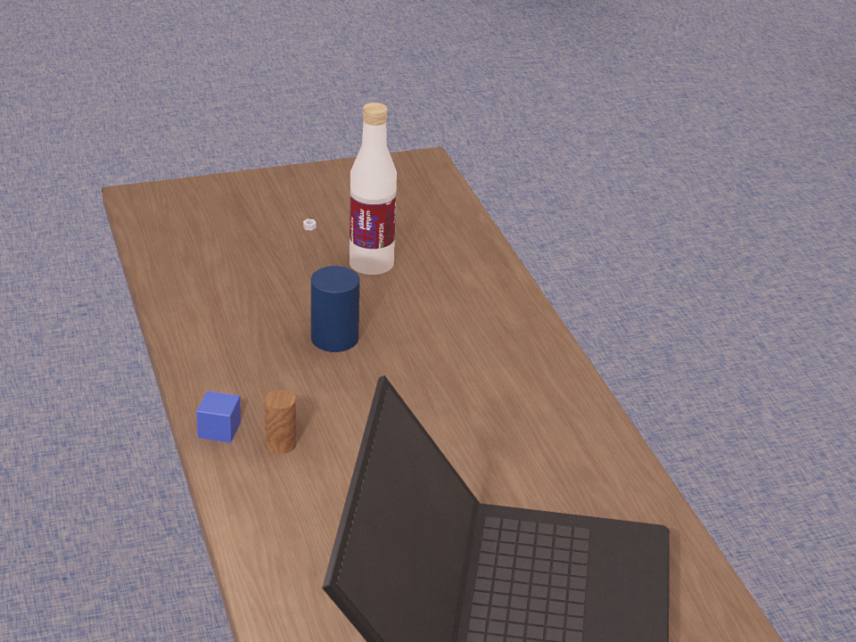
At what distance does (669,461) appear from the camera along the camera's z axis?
9.461 feet

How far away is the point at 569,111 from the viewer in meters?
4.056

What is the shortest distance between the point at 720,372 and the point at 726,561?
5.026 feet

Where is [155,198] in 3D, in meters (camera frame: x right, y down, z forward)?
(-0.388, -0.175, 2.195)

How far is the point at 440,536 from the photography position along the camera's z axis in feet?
5.101

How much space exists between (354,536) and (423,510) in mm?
154

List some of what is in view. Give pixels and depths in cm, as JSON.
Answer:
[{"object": "cube", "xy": [218, 416], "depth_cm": 173.4}, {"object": "bottle", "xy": [373, 197], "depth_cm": 198.7}]

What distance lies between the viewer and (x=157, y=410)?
294.7 centimetres

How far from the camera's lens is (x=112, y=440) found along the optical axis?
9.414ft

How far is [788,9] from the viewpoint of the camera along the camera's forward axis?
468.2 cm

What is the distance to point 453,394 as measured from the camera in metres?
1.845

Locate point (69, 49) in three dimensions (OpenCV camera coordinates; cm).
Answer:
(-98.6, -74.8, 424.6)

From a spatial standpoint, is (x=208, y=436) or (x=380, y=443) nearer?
(x=380, y=443)

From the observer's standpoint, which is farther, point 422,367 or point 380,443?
point 422,367

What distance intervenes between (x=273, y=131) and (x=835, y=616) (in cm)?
196.5

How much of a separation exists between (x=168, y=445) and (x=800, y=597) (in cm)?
116.4

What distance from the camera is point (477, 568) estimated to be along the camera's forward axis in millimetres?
1584

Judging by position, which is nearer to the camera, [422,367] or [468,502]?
[468,502]
